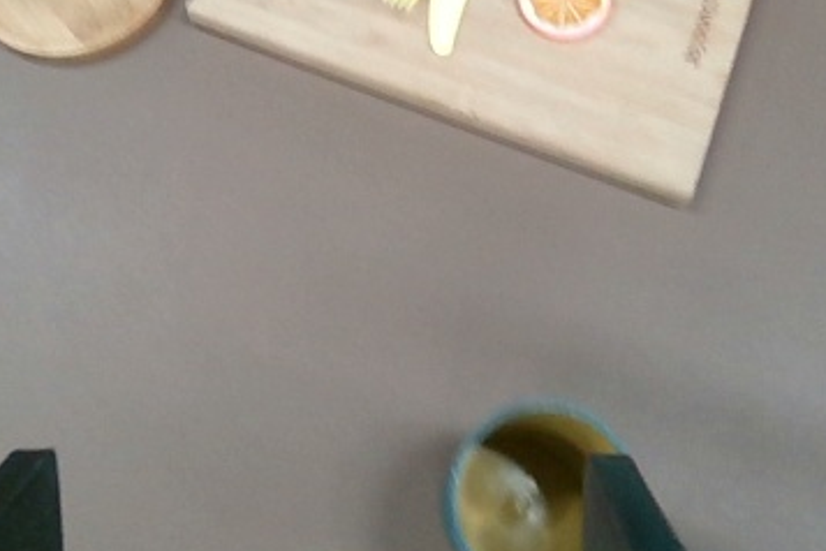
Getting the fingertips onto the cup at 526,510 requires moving 8.6 centimeters right, 14.1 centimeters down and 28.6 centimeters forward.
